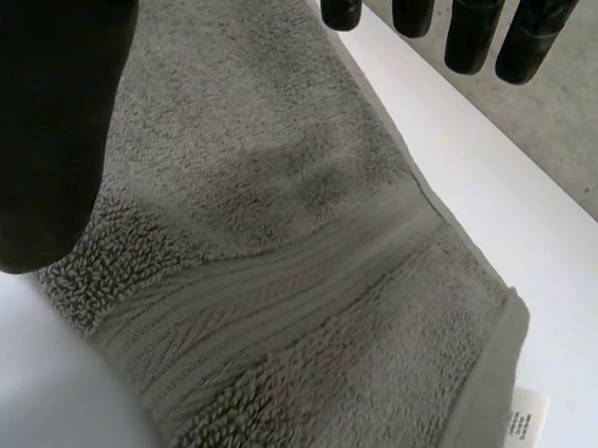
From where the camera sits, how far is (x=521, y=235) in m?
0.431

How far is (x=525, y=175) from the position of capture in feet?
1.757

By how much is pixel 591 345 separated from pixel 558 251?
0.104m

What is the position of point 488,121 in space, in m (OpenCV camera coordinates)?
(0.243, -0.132, 0.599)

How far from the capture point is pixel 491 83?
23.22 inches

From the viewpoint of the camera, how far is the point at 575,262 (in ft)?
1.481

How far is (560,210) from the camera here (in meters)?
0.521

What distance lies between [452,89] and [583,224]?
22.9 centimetres

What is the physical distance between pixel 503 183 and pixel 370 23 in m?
0.285

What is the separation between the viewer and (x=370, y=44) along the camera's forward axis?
1.859 ft

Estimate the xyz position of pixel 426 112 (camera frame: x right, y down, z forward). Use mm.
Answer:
(139, -121, 511)

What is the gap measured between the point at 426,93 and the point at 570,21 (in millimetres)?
181

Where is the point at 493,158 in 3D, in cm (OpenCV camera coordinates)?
(21.6, -7.2, 52.0)

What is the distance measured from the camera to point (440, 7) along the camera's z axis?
601 mm

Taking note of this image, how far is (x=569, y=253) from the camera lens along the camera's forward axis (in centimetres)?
45.6

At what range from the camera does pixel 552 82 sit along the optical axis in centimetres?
55.0
